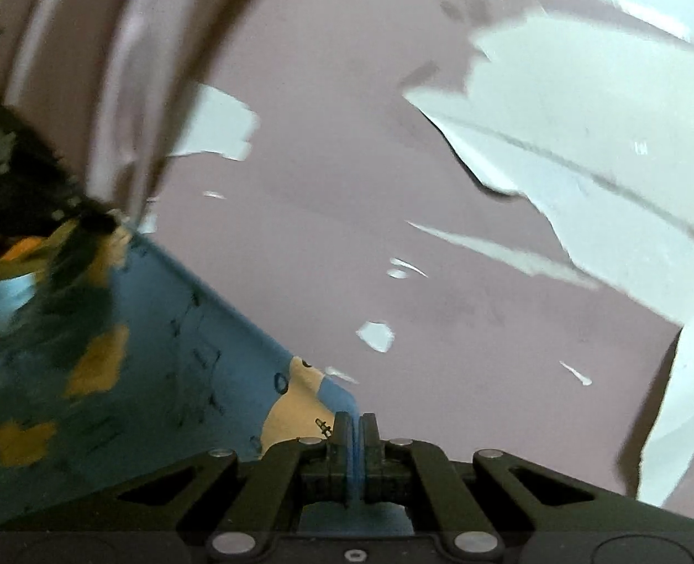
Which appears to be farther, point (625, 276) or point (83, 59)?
point (83, 59)

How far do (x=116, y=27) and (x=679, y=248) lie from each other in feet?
1.996

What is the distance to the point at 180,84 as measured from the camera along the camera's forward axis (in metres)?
0.390

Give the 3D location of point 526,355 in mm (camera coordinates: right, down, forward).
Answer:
(130, 51, 274)

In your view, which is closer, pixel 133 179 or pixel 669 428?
pixel 669 428

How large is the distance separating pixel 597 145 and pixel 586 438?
8.36 inches

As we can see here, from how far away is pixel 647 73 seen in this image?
0.205 meters

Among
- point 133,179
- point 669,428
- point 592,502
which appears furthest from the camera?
point 133,179

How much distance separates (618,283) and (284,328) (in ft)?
0.938

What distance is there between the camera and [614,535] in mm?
46

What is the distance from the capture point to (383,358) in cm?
33.3

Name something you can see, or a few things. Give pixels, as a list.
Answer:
- pants [141,364]

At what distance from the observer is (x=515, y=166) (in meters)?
0.265

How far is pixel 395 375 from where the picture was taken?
1.080 ft

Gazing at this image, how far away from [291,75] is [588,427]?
389 mm

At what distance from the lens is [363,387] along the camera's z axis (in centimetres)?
34.5

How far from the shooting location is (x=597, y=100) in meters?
0.228

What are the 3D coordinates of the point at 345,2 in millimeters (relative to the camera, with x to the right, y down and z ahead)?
(-3, -257, 313)
